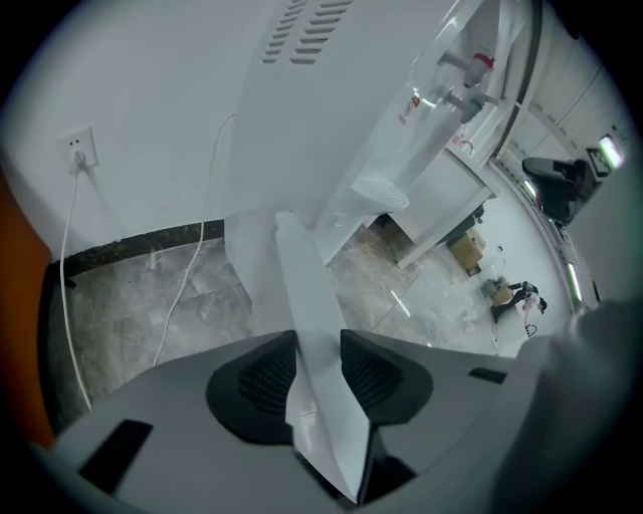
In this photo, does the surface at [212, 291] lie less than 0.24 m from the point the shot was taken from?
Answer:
no
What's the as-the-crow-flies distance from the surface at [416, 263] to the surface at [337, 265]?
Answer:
I get 0.901 m.
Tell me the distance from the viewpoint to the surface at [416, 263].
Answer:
The surface at [416, 263] sits about 1.203 m away.
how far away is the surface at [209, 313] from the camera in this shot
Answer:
It's 0.368 m away.
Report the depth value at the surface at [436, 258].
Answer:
Around 1.571 m.
